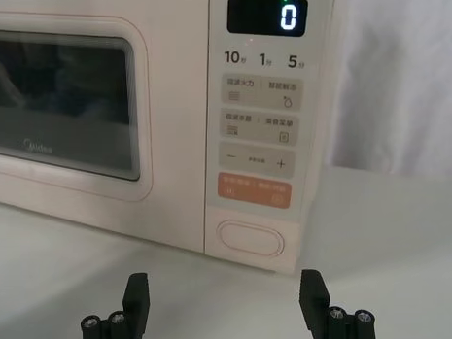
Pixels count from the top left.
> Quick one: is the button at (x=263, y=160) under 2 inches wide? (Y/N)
Y
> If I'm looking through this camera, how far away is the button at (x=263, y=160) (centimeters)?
29.4
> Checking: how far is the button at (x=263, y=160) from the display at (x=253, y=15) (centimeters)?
10.6
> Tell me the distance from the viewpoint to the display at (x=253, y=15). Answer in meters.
0.257
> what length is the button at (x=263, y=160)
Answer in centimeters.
5.8
